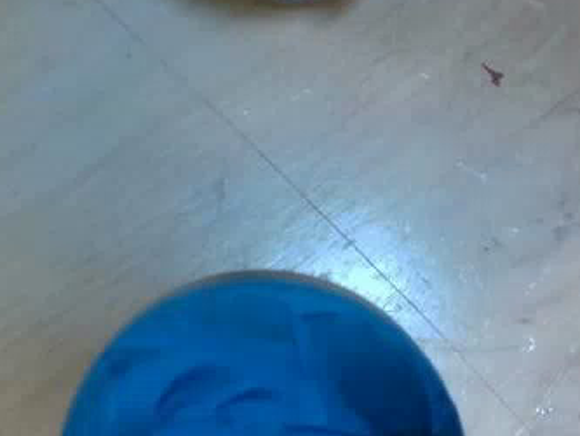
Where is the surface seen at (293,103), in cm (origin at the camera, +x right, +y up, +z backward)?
(0.1, 2.7, -25.6)

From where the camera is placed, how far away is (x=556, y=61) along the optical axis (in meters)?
0.266

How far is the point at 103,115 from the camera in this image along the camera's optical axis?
25.0 cm

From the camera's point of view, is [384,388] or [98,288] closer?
[384,388]

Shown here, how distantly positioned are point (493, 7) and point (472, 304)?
0.072 meters

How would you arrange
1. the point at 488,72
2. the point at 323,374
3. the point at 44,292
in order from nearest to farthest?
the point at 323,374 < the point at 44,292 < the point at 488,72

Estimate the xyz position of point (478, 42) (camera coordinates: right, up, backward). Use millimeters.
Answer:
(45, 42, -264)

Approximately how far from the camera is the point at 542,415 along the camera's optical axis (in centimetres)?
25.3

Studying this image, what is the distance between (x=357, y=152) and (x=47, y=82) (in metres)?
0.075

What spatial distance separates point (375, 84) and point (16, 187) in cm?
8.9

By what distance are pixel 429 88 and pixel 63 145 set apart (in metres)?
0.089

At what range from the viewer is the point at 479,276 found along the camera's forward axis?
0.256 metres

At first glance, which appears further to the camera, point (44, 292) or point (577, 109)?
point (577, 109)

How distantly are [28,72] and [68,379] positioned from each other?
0.239 ft

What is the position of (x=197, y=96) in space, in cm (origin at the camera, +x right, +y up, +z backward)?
(-2.2, 2.9, -25.4)

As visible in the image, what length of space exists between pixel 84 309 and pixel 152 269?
1.8 cm

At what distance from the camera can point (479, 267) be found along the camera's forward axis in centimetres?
25.6

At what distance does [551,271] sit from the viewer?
10.17 inches

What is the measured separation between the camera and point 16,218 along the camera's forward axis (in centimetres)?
24.5

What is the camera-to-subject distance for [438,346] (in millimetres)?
252

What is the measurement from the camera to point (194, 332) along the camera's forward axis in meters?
0.120

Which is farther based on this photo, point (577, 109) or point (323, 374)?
point (577, 109)

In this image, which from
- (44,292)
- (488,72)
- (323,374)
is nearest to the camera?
(323,374)
